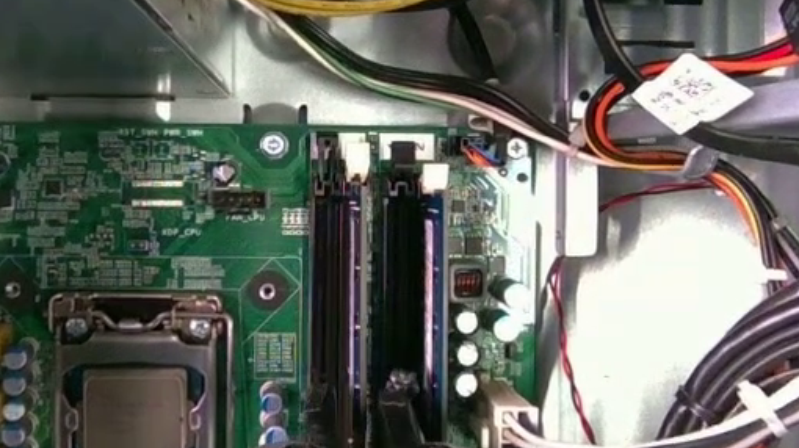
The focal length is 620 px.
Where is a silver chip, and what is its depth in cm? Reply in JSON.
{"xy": [137, 408], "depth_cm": 17.8}
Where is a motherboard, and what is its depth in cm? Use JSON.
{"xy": [66, 306], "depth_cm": 17.9}
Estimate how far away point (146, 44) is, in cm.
11.3
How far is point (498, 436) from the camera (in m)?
0.163
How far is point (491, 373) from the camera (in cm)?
17.9
